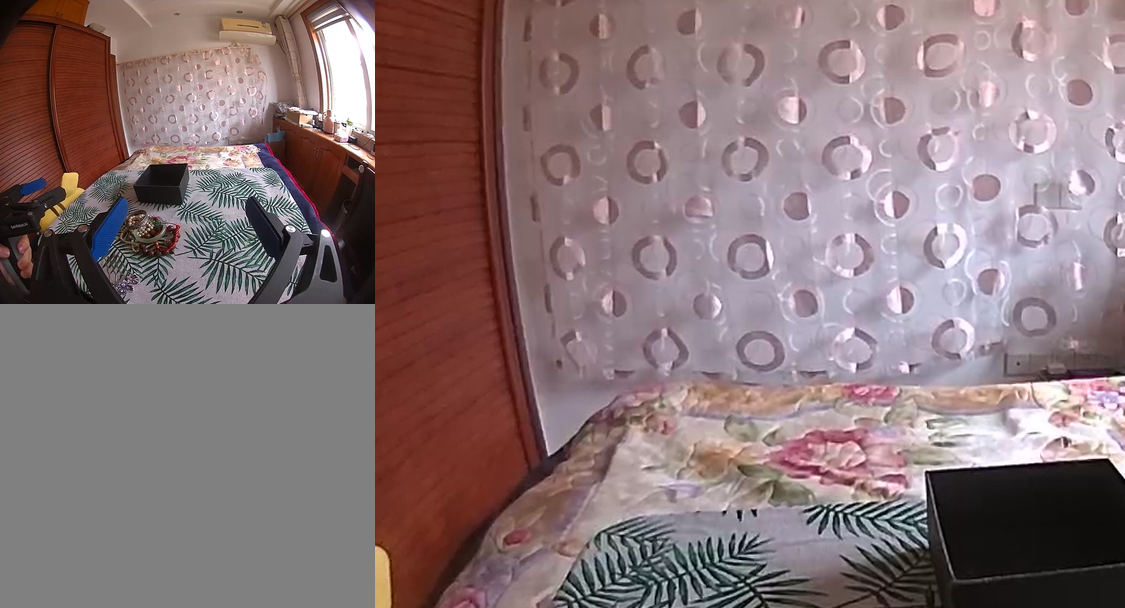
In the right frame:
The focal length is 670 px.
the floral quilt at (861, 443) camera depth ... 132 cm.
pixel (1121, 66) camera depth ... 195 cm.
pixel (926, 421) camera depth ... 138 cm.
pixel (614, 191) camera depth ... 227 cm.
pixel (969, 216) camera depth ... 214 cm.
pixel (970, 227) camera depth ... 214 cm.
